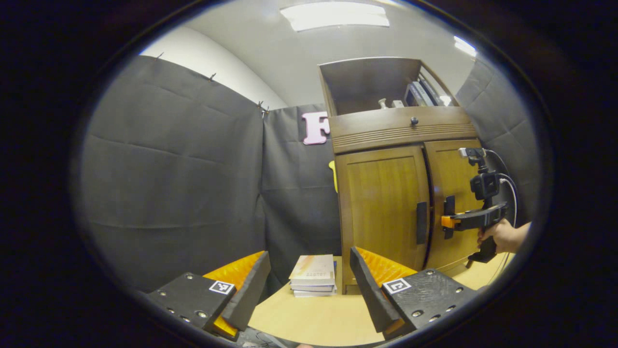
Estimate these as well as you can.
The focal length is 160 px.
Question: I'd like to know the distance between pixel column 228, row 179 and the shoe cabinet at column 386, row 193.
Answer: 39.7 in

Question: Pixel column 312, row 219 nearer to the lens than the shoe cabinet at column 386, row 193?
Answer: no

Question: What's the distance to pixel column 251, row 249 from the camera position?
Answer: 40.9 in

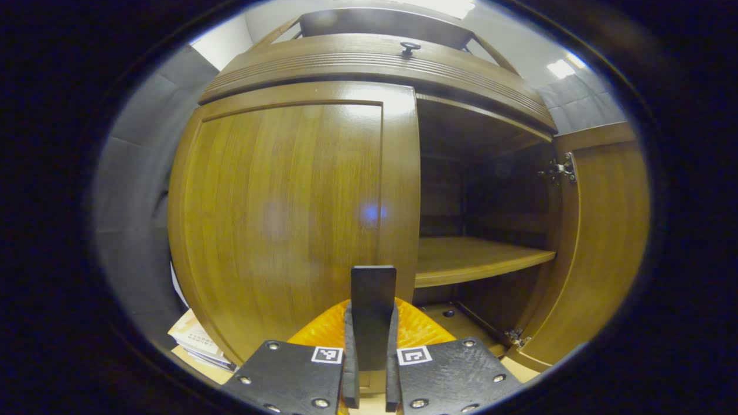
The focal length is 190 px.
Question: I'd like to know the distance between pixel column 287, row 264 and pixel column 299, row 220.
Answer: 1.4 in

Question: What's the distance to pixel column 246, row 177 from the camera position?
Answer: 4.6 in

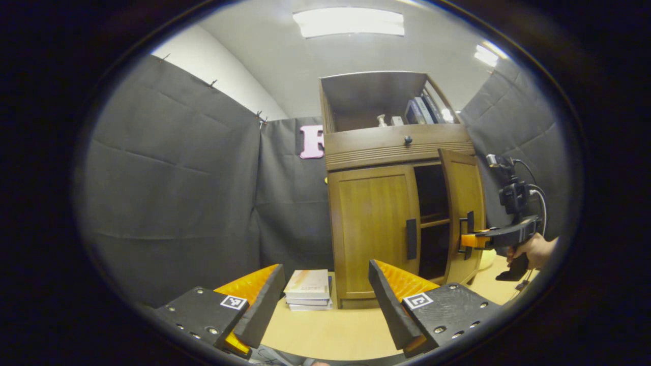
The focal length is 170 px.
Question: I'd like to know the distance between pixel column 225, row 168 and the cabinet at column 396, row 213.
Answer: 43.7 in

Question: What's the distance to the cabinet at column 396, row 213 from the camera position?
Answer: 19.1 in

